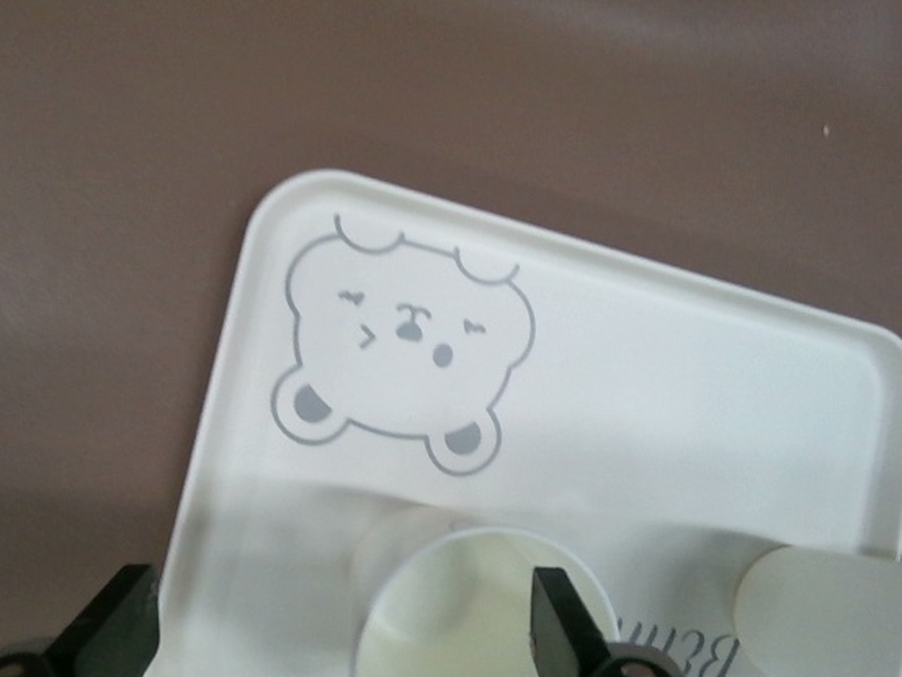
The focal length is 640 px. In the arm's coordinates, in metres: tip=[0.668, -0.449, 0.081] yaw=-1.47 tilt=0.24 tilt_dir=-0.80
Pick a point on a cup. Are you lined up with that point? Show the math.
Cup: at (442, 674)
Spot straight below the gripper: (319, 537)
Error right in the picture ≈ 0.045 m
Error up in the picture ≈ -0.053 m
Picture right, in the arm's axes = (cos(yaw), sin(yaw)) = (cos(-1.47), sin(-1.47)) = (0.101, -0.995)
Picture up, in the arm's axes = (-sin(yaw), cos(yaw)) = (0.995, 0.101)
Move = error right · picture right + error up · picture up = 0.045 · (0.101, -0.995) + (-0.053) · (0.995, 0.101) = (-0.048, -0.050) m
Goal = tip + move = (0.668, -0.449) + (-0.048, -0.050) = (0.620, -0.499) m
Distance to move = √((-0.048)² + (-0.050)²) = 0.069 m
Lined up (within 0.02 m)? 0.069 ≥ 0.02, so no
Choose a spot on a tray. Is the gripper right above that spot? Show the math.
Tray: at (424, 350)
Spot straight below the gripper: (319, 537)
Error right in the picture ≈ 0.043 m
Error up in the picture ≈ 0.071 m
Picture right, in the arm's axes = (cos(yaw), sin(yaw)) = (cos(-1.47), sin(-1.47)) = (0.101, -0.995)
Picture up, in the arm's axes = (-sin(yaw), cos(yaw)) = (0.995, 0.101)
Move = error right · picture right + error up · picture up = 0.043 · (0.101, -0.995) + 0.071 · (0.995, 0.101) = (0.075, -0.036) m
Goal = tip + move = (0.668, -0.449) + (0.075, -0.036) = (0.743, -0.485) m
Distance to move = √(0.075² + (-0.036)²) = 0.083 m
Lined up (within 0.02 m)? 0.083 ≥ 0.02, so no
